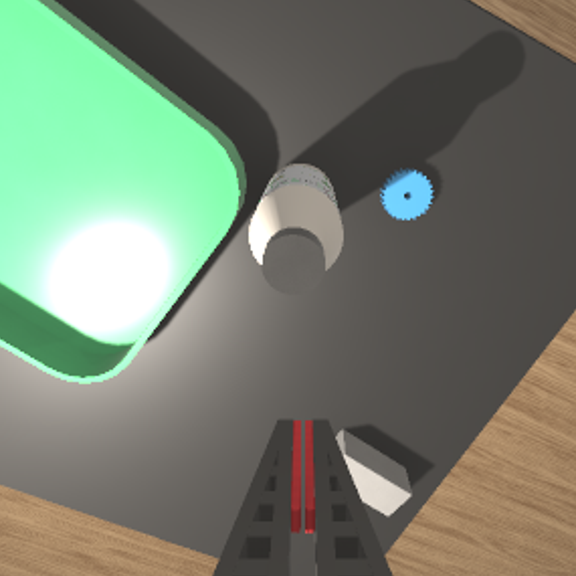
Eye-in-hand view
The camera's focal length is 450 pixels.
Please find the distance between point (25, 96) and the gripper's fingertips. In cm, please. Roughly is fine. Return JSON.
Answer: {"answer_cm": 34}
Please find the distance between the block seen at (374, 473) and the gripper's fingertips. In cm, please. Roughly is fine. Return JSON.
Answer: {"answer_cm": 33}
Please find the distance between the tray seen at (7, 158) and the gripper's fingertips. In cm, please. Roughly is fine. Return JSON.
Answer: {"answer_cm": 34}
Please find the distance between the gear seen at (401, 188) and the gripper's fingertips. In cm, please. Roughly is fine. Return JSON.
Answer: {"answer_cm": 26}
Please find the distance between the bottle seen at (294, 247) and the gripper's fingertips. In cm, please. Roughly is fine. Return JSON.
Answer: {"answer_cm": 10}
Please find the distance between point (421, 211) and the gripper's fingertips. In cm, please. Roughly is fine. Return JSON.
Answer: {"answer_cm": 26}
